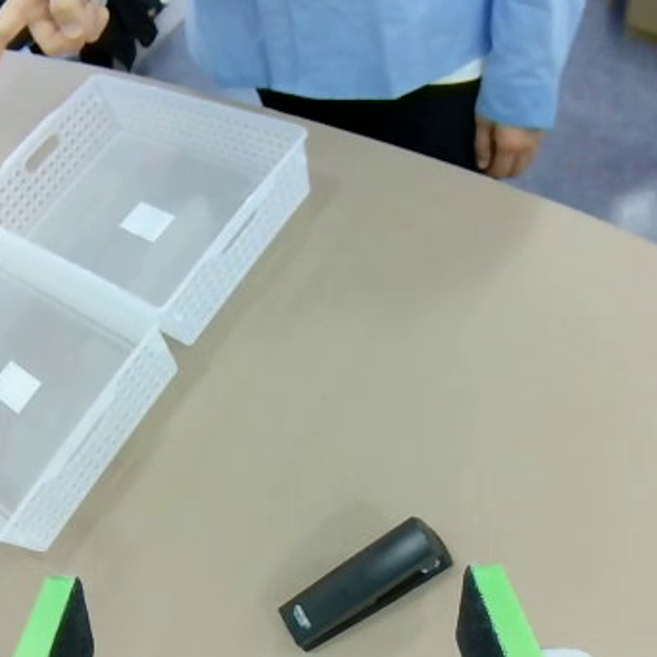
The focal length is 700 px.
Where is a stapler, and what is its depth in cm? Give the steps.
Location: (365, 583)
Edge pixels: (288, 629), (439, 537)
Size in the image = √((439 - 288)² + (629 - 537)²) = 177 px
Real size ≈ 11.5 cm
Distance from the camera = focal length × real size / size in the image = 700 × 11.5 / 177 = 45.5 cm
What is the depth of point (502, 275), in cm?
55.1
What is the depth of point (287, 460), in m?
0.530
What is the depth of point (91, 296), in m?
0.590
